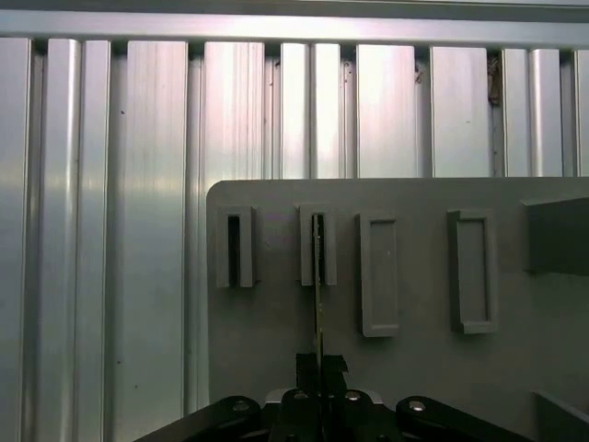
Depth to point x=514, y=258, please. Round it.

18 centimetres

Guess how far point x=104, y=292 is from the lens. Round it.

18 centimetres

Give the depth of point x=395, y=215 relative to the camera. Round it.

17 centimetres

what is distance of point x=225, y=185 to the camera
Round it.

18 centimetres

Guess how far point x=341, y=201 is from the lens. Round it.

18 centimetres

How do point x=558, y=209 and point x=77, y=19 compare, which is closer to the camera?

Point x=558, y=209

